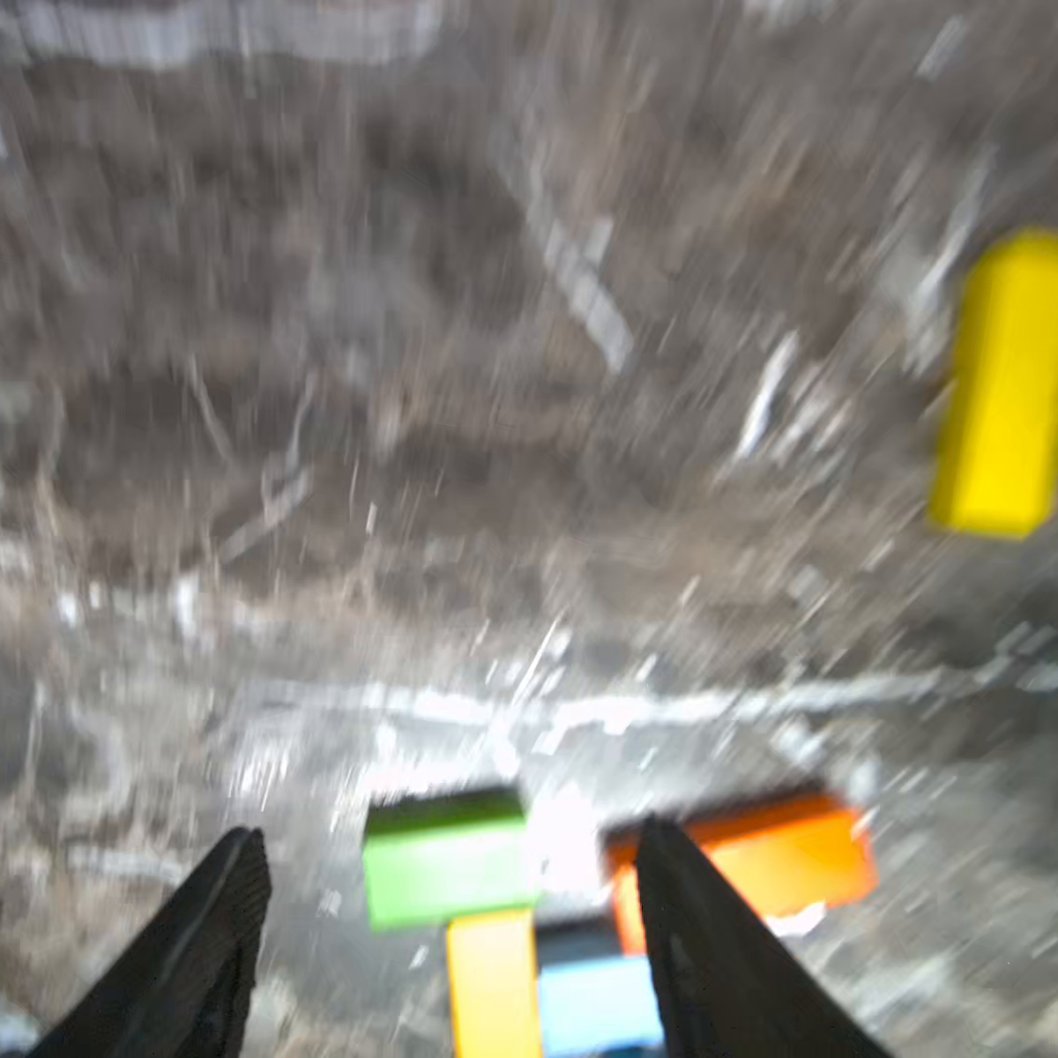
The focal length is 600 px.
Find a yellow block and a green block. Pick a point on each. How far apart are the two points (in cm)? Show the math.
Yellow block: pixel (1030, 292), depth ≈ 20.3 cm
Green block: pixel (448, 865), depth ≈ 20.8 cm
Gap in the image plane ≈ 27.3 cm
Depth gap = 20.8 - 20.3 = 0.5 cm
Distance = √(gap in the image plane² + depth gap²) = √(27.3² + 0.5²) = 27.3 cm
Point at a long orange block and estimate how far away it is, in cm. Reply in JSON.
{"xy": [788, 853], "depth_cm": 20.7}
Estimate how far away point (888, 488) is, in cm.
21.8
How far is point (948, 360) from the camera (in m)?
0.217
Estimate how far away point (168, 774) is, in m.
0.219
